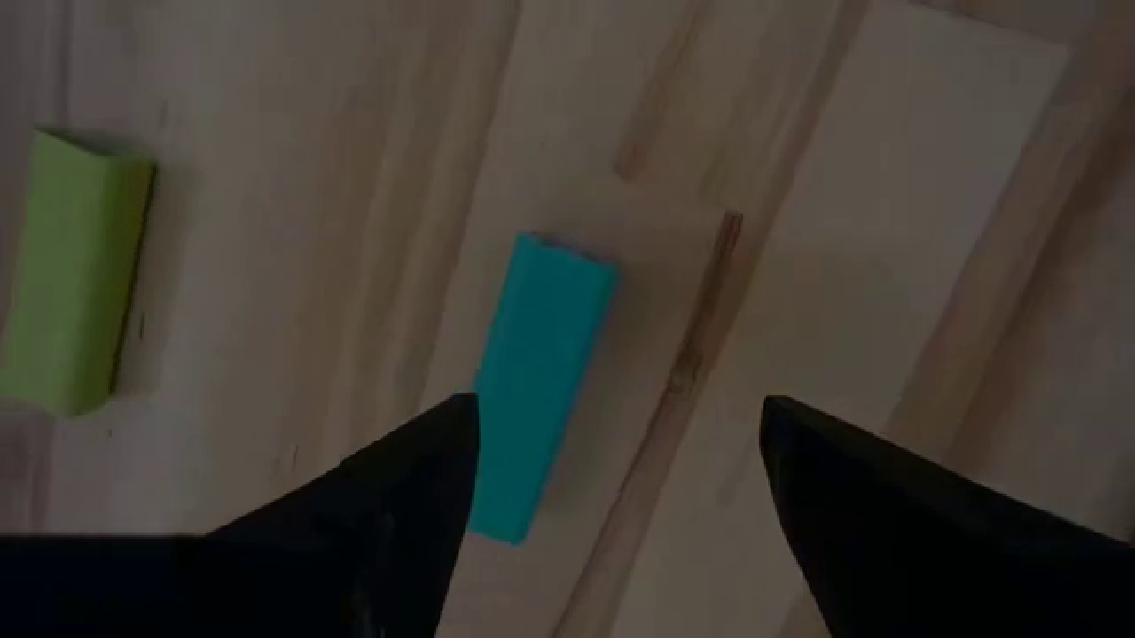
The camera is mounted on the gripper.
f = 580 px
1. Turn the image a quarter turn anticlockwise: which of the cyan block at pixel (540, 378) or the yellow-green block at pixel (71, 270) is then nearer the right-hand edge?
The cyan block
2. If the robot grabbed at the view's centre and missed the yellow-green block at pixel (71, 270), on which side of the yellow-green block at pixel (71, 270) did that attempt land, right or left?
Right
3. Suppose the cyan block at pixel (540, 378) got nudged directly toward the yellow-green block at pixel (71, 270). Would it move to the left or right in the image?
Left
